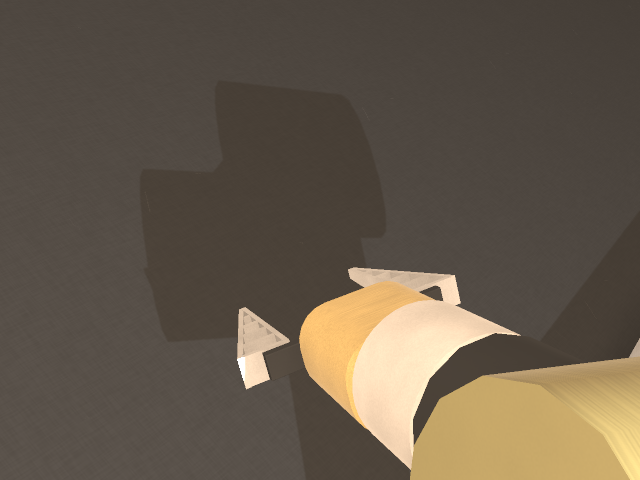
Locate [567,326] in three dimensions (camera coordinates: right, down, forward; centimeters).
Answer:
(25.1, 8.8, 76.6)

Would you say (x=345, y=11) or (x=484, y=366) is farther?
(x=345, y=11)

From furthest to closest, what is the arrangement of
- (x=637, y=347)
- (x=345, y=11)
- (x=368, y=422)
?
(x=345, y=11), (x=637, y=347), (x=368, y=422)

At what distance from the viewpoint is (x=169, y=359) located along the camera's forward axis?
0.551m

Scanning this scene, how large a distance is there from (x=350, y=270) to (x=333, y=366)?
0.150 m

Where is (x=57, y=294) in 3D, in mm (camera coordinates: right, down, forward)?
(-192, 40, 551)

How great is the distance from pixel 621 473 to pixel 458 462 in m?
0.052

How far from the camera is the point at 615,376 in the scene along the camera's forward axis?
7.49 inches

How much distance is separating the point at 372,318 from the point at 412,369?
64 millimetres

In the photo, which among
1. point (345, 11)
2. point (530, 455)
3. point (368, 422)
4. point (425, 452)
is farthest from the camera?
point (345, 11)

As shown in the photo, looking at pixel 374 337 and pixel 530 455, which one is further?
pixel 374 337

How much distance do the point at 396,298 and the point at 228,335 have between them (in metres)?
0.265

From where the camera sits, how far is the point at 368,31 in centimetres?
104.2

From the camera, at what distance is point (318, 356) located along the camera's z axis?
34.3 cm

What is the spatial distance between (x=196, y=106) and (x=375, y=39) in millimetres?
359

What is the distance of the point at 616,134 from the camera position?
1134 millimetres

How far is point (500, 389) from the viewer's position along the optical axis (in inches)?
7.43

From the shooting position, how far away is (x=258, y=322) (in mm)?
417

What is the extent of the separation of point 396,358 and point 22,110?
50.8 centimetres

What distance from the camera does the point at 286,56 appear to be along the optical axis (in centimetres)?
91.0

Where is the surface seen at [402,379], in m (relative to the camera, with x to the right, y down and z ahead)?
(0.030, 0.051, 0.274)

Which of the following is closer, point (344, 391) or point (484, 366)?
point (484, 366)

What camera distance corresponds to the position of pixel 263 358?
0.371m
